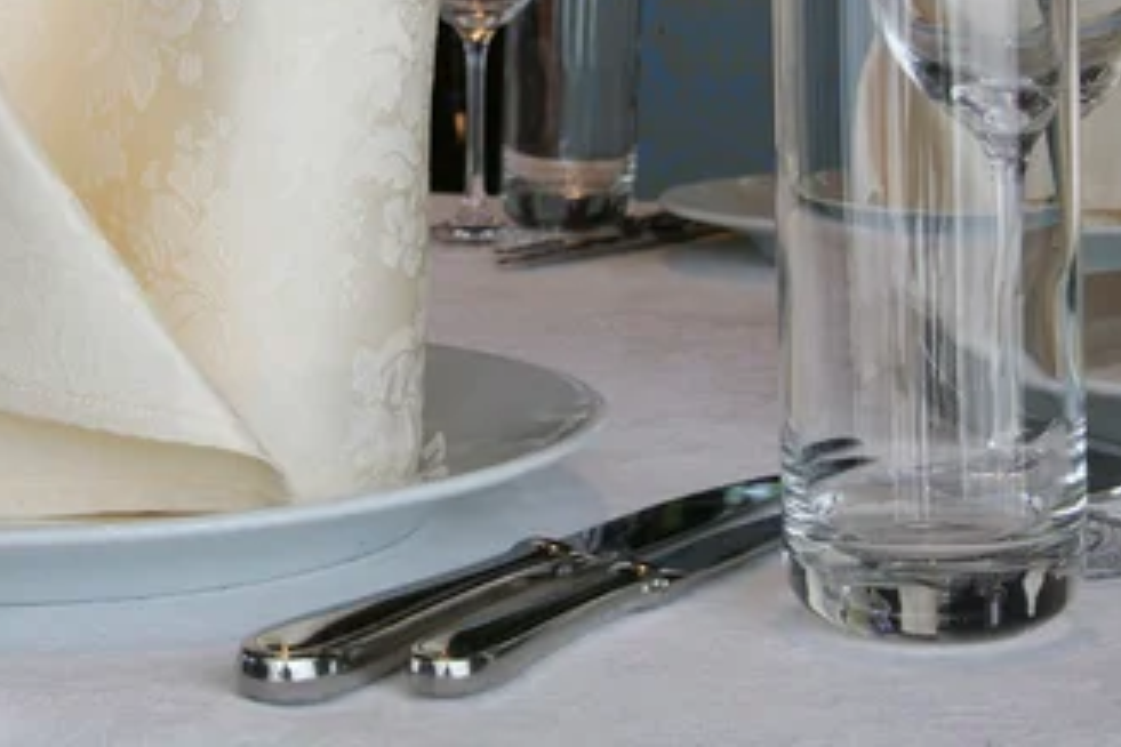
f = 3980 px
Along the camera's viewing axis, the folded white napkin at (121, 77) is 91.9cm out.
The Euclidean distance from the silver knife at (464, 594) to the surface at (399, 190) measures 11.5cm.
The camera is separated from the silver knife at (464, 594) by 83.9cm.
